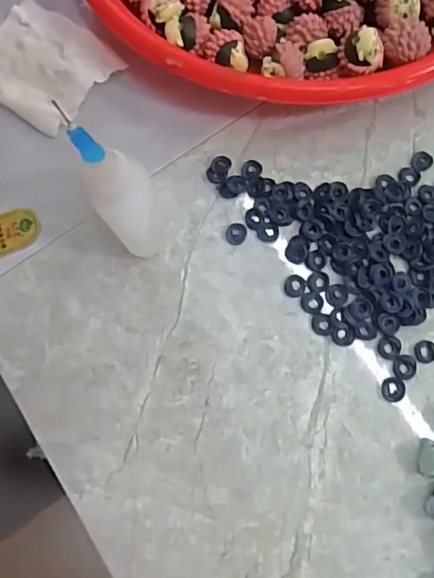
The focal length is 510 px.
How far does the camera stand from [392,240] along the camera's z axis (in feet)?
0.682

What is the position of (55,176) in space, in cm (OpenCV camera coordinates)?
(-7.2, -5.2, 23.2)

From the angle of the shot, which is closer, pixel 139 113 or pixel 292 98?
pixel 292 98

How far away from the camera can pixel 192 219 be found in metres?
0.222

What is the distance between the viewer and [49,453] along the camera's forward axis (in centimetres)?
21.6

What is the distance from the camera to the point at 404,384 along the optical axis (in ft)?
0.666

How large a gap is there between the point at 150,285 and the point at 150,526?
88 mm

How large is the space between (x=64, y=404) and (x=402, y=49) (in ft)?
0.654

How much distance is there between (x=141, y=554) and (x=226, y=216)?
0.130 meters

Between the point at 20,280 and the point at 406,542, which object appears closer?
the point at 406,542

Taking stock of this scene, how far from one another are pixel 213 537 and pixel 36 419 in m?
0.081

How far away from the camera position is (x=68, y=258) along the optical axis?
0.739 feet

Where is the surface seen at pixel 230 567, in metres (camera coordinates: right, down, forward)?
(0.006, 0.097, 0.203)

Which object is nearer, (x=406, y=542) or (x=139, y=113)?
(x=406, y=542)

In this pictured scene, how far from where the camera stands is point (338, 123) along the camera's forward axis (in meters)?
0.222

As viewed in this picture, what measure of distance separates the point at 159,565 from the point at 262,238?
12.6 centimetres

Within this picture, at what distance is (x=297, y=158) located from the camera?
221 millimetres

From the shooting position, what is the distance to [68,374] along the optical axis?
219mm

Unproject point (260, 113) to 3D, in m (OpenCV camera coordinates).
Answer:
(0.020, -0.083, 0.226)

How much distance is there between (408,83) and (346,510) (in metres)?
0.169

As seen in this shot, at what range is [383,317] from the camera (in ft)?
0.671
